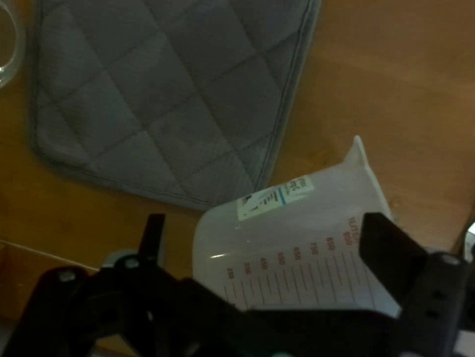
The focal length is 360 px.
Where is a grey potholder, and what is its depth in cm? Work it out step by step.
Pixel: (167, 75)
Opposite edges: (32, 104), (291, 104)
Size in pixels = 291 - 32 = 259 px
Actual size: about 21.0 cm
Distance from the camera = focal length * actual size / size in pixels = 360 * 21.0 / 259 = 29.2 cm
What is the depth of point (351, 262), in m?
0.187
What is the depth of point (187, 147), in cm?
29.5
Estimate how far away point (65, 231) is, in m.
0.335
